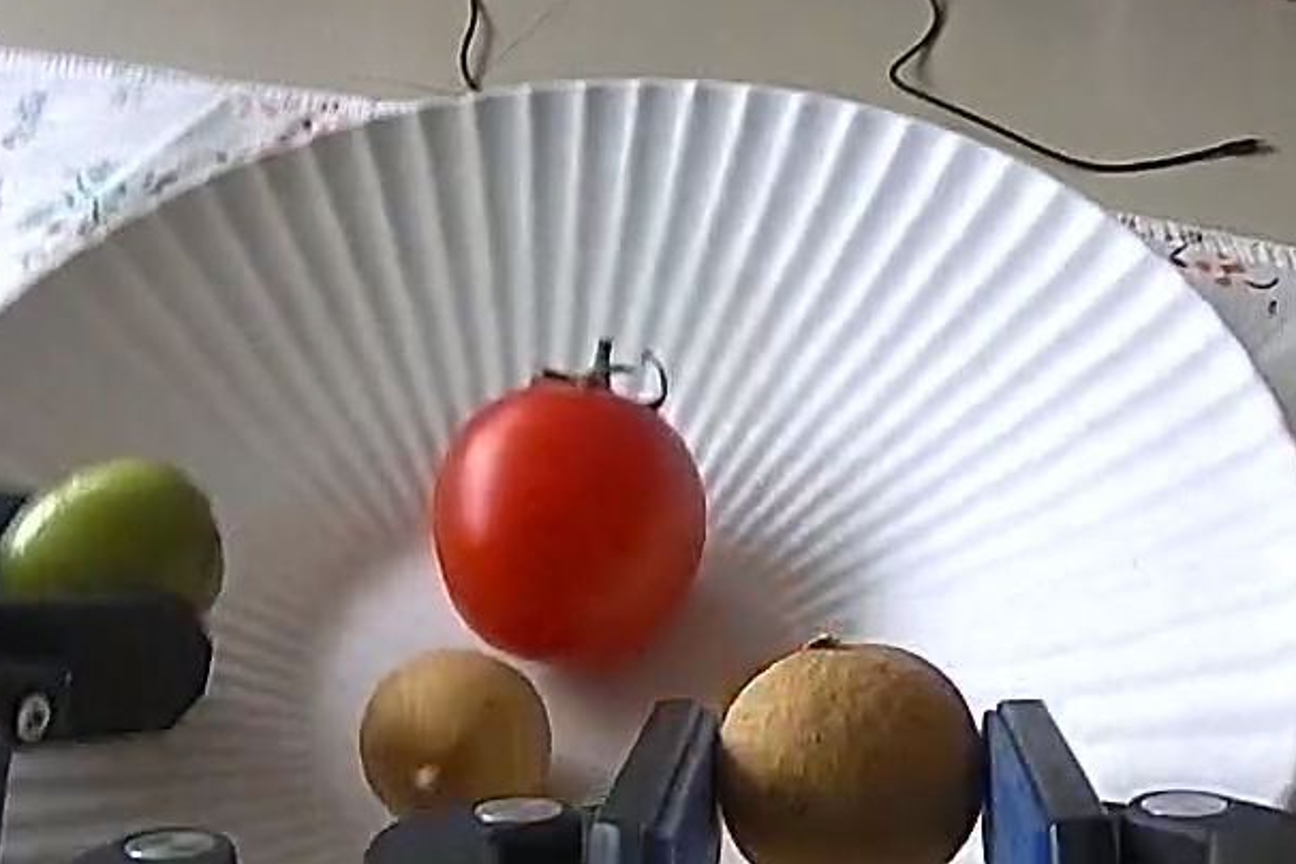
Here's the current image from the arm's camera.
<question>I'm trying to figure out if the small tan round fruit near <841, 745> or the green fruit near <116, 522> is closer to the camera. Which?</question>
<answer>the small tan round fruit</answer>
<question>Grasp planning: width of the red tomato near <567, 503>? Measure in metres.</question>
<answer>roughly 0.038 metres</answer>
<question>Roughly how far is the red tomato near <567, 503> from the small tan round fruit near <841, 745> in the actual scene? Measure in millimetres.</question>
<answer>roughly 93 millimetres</answer>
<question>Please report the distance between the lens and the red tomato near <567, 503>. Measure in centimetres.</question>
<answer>roughly 21.3 centimetres</answer>
